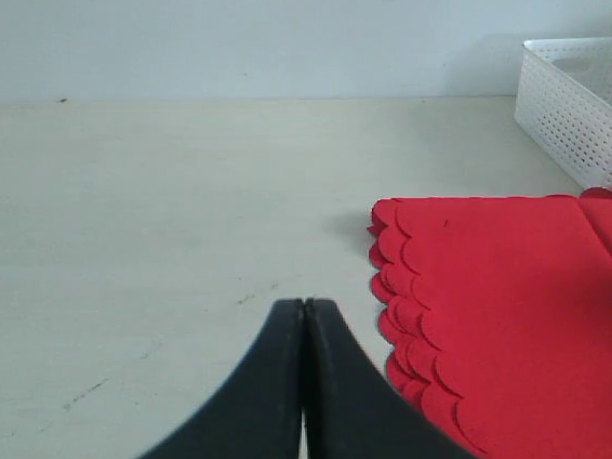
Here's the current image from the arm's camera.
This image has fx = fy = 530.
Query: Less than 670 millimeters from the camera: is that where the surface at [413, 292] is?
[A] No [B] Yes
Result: B
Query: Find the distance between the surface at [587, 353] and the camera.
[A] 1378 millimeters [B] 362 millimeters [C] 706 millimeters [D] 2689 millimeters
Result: B
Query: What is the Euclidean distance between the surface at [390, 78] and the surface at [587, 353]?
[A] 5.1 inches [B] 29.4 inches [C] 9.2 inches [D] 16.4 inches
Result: D
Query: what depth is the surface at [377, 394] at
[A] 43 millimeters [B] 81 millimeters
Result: B
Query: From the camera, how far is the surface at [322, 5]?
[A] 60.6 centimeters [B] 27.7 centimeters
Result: A
